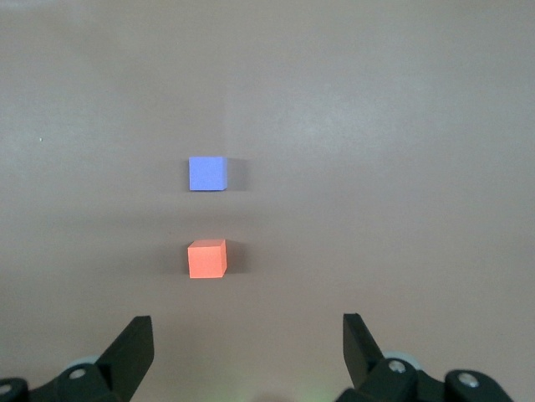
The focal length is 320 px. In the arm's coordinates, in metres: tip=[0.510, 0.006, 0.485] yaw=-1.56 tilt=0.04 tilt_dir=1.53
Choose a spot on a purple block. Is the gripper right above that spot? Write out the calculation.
Purple block: at (206, 173)
Spot straight below the gripper: (272, 204)
Error right in the image ≈ -0.115 m
Error up in the image ≈ 0.064 m
Image right, in the arm's axes = (cos(yaw), sin(yaw)) = (cos(-1.56), sin(-1.56)) = (0.011, -1.000)
Image up, in the arm's axes = (-sin(yaw), cos(yaw)) = (1.000, 0.011)
Move = error right · image right + error up · image up = -0.115 · (0.011, -1.000) + 0.064 · (1.000, 0.011) = (0.063, 0.116) m
New position = tip + move = (0.510, 0.006) + (0.063, 0.116) = (0.573, 0.122) m
Distance to move = √(0.063² + 0.116²) = 0.132 m
Lined up (within 0.02 m)? 0.132 ≥ 0.02, so no
